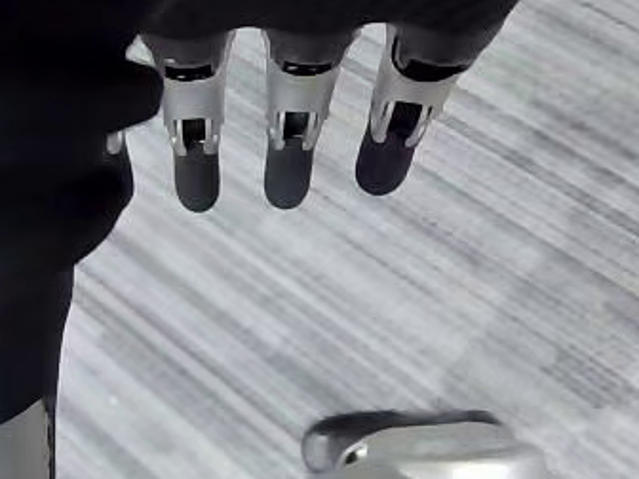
The spot at [497, 23] is how far from the camera in inches? Tell me briefly.
The distance between the lens and the spot at [497, 23] is 4.4 inches.
The spot at [314, 314] is how far from the camera in inches? Tell me briefly.
The distance between the lens and the spot at [314, 314] is 24.1 inches.
The spot at [75, 318] is how far from the camera in inches? Tell me briefly.
The distance between the lens and the spot at [75, 318] is 26.2 inches.
The spot at [69, 267] is how far from the camera in inches? Tell me briefly.
The distance between the lens and the spot at [69, 267] is 2.5 inches.
The spot at [257, 362] is how far from the camera in inches? Tell me briefly.
The distance between the lens and the spot at [257, 362] is 24.2 inches.
